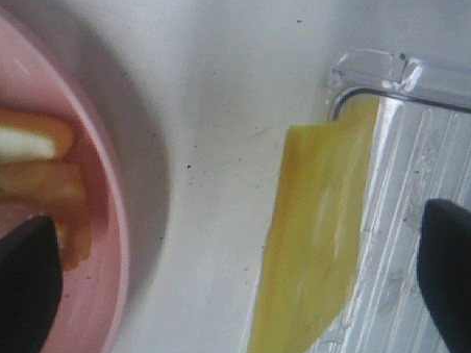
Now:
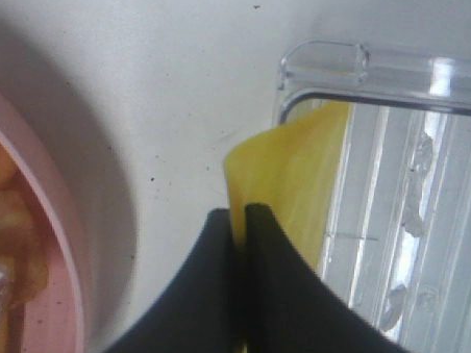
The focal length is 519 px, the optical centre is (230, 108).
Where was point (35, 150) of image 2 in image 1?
[102, 127]
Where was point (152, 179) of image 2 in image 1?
[188, 167]
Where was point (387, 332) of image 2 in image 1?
[384, 317]
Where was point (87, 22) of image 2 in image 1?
[149, 21]
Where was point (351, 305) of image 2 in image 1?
[354, 292]
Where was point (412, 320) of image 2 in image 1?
[405, 307]
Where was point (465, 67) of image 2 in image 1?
[466, 86]
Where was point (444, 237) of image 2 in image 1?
hidden
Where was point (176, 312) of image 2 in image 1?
on the gripper
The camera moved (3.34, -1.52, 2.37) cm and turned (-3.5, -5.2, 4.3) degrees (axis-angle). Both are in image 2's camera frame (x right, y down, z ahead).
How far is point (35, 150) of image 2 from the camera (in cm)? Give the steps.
Match in image 1: (102, 127)
Lens distortion: small
With the camera's turn undone = (102, 127) rotated by (3.5, 5.2, -4.3) degrees = (152, 103)
Shift in x = 152 − 35 = 117 px
Pixels from centre = 152 − 230 = -78 px
Depth = (focal length × move right − pixels from centre × move ahead) ÷ shift = (519 × 3.34 − (-78) × 2.37) ÷ 117 = (1733.46 − (-184.86)) ÷ 117 = 1918.32 ÷ 117 = 16.4 cm
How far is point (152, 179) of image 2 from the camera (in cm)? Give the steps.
Match in image 1: (188, 167)
Lens distortion: small
With the camera's turn undone = (188, 167) rotated by (3.5, 5.2, -4.3) degrees = (239, 136)
Shift in x = 239 − 152 = 87 px
Pixels from centre = 239 − 230 = 9 px
Depth = (focal length × move right − pixels from centre × move ahead) ÷ shift = (519 × 3.34 − 9 × 2.37) ÷ 87 = (1733.46 − 21.33) ÷ 87 = 1712.13 ÷ 87 = 19.7 cm
